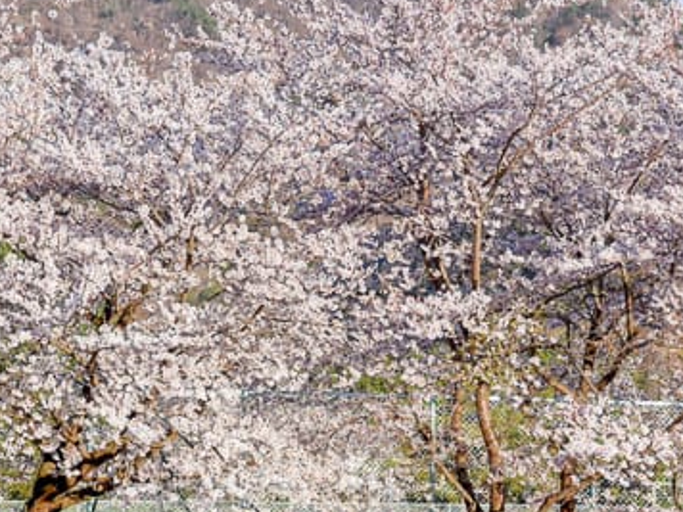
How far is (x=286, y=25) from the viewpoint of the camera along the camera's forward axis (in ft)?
95.5

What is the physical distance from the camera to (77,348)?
2131cm

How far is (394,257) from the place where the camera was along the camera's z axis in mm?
23520

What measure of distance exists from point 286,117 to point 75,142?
9.25 ft

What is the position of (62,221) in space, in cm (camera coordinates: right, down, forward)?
(-332, -41, 2297)

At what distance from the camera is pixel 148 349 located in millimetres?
21194

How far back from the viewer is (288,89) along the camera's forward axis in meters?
24.3

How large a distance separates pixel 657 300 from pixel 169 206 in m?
6.16

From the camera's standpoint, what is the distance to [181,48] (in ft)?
87.3

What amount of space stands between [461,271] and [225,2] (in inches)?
214

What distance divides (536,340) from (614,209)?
1.84 metres

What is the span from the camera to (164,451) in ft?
72.7

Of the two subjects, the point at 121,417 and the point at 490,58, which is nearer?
the point at 121,417

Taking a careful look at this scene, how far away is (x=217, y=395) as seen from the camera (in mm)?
21806

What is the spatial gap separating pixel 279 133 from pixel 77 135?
3269mm

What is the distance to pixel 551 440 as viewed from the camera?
2262 centimetres

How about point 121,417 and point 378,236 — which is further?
point 378,236

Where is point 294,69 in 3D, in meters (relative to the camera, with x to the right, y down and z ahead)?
(-0.62, -2.45, 25.33)

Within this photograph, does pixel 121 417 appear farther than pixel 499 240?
No

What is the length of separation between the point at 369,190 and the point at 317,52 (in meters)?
1.99

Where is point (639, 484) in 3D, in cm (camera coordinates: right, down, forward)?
(380, 290, 2483)
